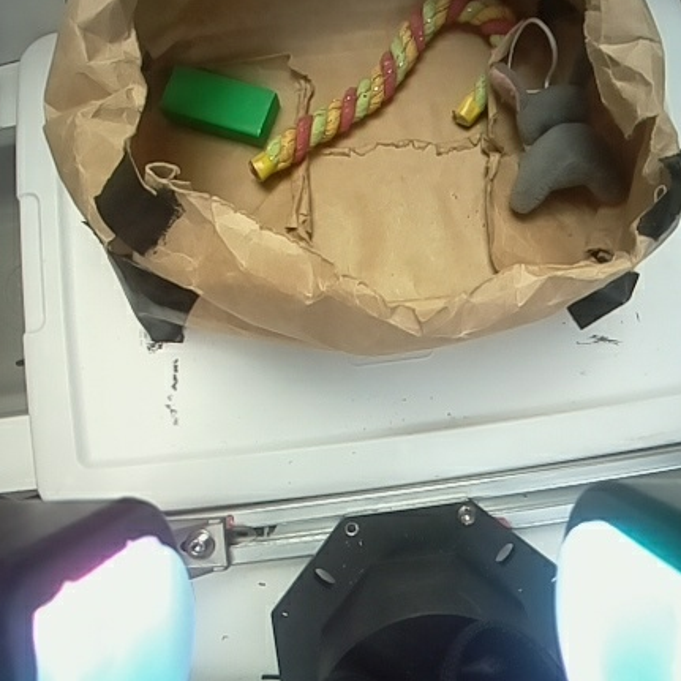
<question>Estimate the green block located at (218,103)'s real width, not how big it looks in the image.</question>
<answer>Roughly 3 centimetres.</answer>
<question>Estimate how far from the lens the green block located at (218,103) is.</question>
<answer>Roughly 28 centimetres.</answer>
